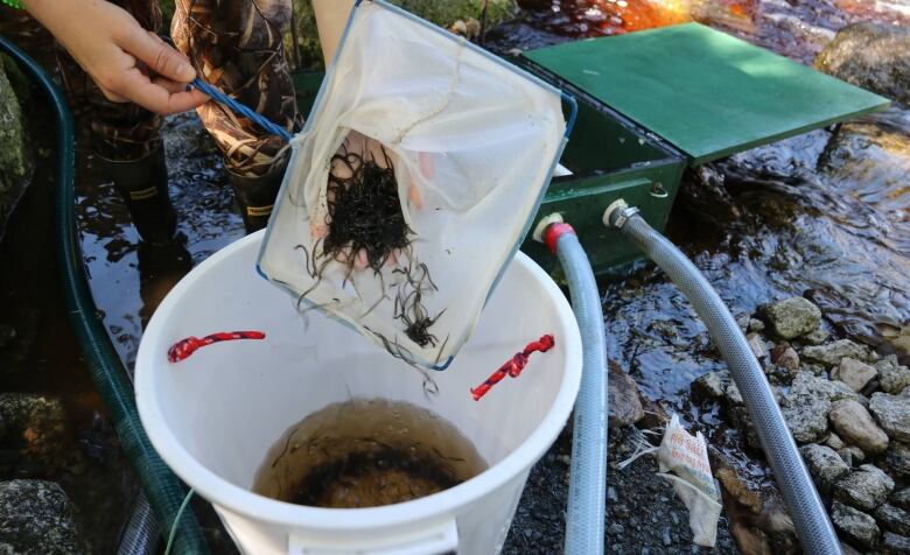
how far between the white plastic bag near column 691, row 479 and the black rubber boot near column 145, row 195
(Unit: meters) Just the number.
0.879

Tell me if the white plastic bag near column 691, row 479 is beyond 2 metres from the camera.
No

Tell which is farther away: the black rubber boot near column 145, row 195 or the spot at column 344, row 262.
black rubber boot near column 145, row 195

Does the spot at column 209, row 164 appear closer to the camera than the spot at column 379, row 83 in this picture?
No

Give me the depth of the spot at column 177, row 160. (Unit: meters) Just the number.
1.555

So how far is the spot at column 379, row 83 from the spot at column 209, row 164 (meters)? Just the number.
0.848

